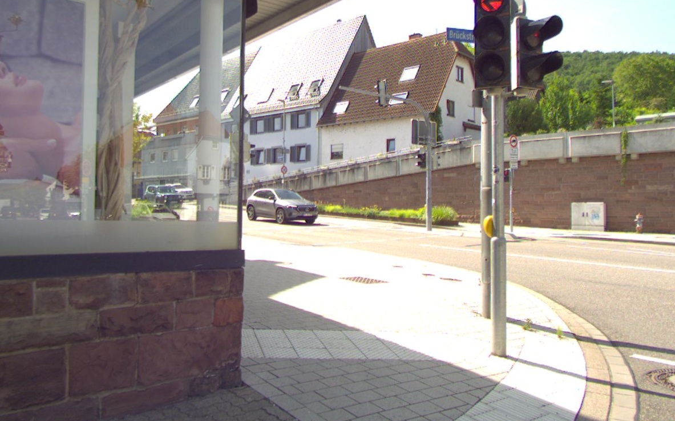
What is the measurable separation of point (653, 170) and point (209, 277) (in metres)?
25.5

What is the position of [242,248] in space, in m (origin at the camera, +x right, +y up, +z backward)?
(-2.39, -0.91, -14.08)

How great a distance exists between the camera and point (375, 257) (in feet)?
42.2

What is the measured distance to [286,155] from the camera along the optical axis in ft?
141

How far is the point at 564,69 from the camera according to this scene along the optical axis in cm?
5082

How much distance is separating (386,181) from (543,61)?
3270 cm

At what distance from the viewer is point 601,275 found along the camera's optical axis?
11.9 metres

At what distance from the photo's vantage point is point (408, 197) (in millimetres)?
36606

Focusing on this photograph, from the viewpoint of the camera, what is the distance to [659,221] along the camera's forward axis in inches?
1108

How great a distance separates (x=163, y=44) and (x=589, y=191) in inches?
1159

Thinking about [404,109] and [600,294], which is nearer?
[600,294]

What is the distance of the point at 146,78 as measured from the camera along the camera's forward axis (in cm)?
757

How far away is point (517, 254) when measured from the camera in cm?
1563

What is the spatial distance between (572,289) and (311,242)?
8934 millimetres

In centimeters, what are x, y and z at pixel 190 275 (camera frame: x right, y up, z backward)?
(-238, -102, -897)

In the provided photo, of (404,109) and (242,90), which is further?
(242,90)

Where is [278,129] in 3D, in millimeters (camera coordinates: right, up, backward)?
(-5364, 6981, -50463)

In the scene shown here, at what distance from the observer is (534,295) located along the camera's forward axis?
9.24 m

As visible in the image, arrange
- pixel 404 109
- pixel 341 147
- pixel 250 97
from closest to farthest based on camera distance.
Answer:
pixel 404 109
pixel 341 147
pixel 250 97

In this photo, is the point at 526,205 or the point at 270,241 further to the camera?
the point at 526,205

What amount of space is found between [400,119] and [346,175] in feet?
20.8

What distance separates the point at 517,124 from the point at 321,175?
13.2 metres

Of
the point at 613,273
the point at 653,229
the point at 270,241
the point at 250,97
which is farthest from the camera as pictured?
the point at 250,97
